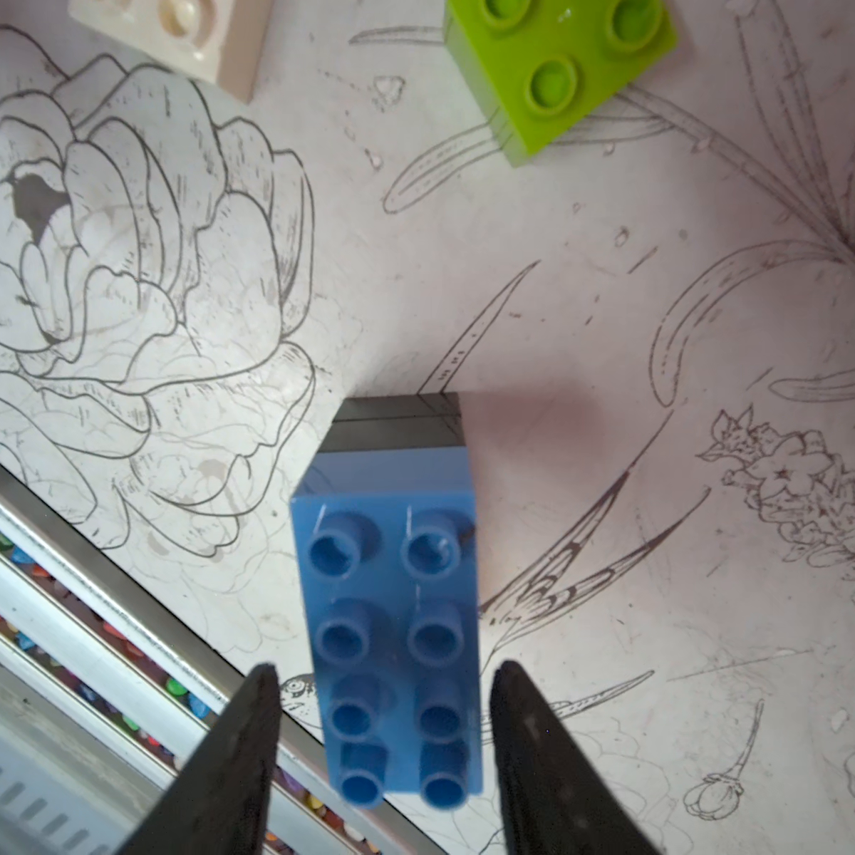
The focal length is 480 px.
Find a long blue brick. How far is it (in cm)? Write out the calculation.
Location: (389, 591)
Endpoints: (309, 634), (476, 626)
Apparent span = √((476 − 309)² + (634 − 626)²) = 167 px
True span ≈ 2.9 cm
Distance = focal length × true span / apparent span = 480 × 2.9 / 167 = 8.3 cm
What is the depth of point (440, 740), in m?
0.086
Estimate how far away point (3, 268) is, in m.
0.132
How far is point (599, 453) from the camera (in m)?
0.135
